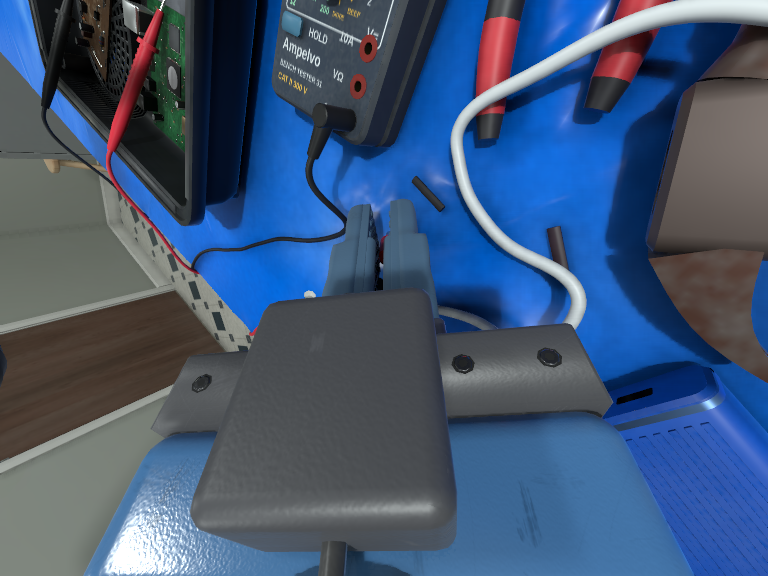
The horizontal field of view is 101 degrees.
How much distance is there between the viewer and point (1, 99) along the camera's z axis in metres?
0.82

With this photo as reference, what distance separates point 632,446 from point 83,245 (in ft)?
11.13

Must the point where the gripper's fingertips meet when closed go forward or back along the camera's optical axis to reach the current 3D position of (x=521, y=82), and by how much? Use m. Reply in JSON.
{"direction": "back", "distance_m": 0.052}

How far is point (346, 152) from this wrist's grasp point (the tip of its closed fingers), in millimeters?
57

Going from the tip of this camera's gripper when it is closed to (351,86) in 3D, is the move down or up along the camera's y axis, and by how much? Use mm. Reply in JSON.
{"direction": "up", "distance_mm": 55}

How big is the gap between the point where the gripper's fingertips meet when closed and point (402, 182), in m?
0.03

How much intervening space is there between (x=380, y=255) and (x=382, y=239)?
0.047ft

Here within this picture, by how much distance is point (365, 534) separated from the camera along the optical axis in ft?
0.12

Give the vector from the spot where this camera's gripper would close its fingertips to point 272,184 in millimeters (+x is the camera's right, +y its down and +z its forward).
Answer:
(-80, -44, 71)

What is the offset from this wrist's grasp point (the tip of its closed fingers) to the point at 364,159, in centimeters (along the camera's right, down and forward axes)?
(-1.1, -4.0, 1.8)

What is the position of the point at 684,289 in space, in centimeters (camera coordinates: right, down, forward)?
(8.5, 0.0, 9.0)

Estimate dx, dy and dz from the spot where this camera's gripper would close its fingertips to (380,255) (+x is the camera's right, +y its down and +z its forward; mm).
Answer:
(-2, 14, -3)

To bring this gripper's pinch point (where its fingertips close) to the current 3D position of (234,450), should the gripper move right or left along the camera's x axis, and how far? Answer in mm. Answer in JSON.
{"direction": "left", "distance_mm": 19}

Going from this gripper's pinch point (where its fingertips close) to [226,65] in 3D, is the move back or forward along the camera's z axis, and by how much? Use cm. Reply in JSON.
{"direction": "forward", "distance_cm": 2.5}

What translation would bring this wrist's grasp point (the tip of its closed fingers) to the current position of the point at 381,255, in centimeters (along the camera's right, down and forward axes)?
(-0.2, 1.4, -0.3)

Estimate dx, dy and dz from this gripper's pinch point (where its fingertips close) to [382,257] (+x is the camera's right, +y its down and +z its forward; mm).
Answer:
(-1, 15, -2)

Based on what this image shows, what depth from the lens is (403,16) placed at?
115 millimetres

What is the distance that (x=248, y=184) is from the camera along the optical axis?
24.4cm

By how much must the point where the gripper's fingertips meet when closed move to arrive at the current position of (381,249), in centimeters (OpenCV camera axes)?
(-0.2, 1.1, -0.2)
